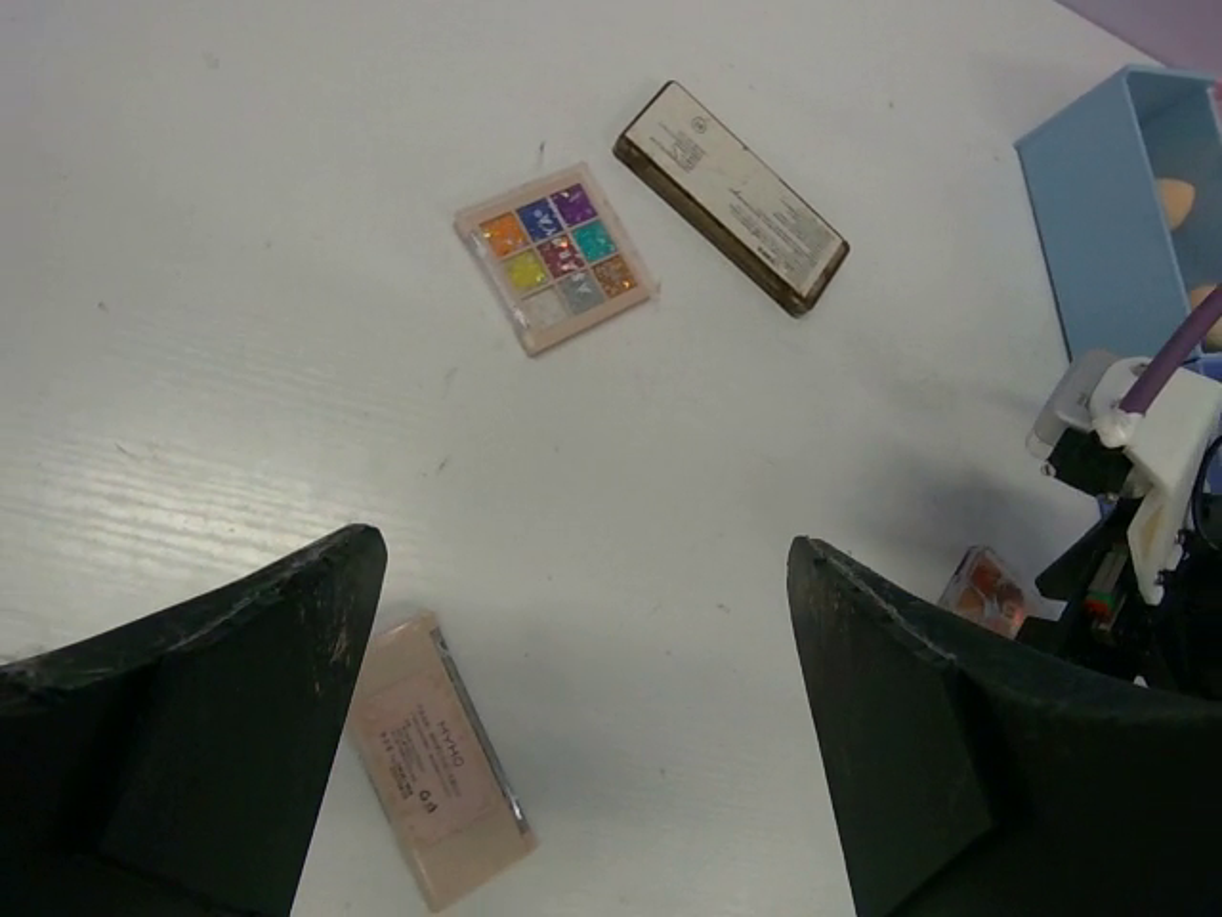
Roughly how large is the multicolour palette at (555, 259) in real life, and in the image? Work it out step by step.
True size ~ 7.1 cm
Edge pixels: (518, 190), (592, 326)
Apparent size = sqrt((592 - 518)**2 + (326 - 190)**2) = 155 px
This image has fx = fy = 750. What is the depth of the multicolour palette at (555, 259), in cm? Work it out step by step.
Depth = focal length * true size / apparent size = 750 * 7.1 / 155 = 34.4 cm
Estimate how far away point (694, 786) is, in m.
0.331
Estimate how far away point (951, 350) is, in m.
0.426
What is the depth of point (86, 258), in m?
0.284
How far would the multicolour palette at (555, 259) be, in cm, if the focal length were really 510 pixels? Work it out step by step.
Depth = focal length * true size / apparent size = 510 * 7.1 / 155 = 23.4 cm
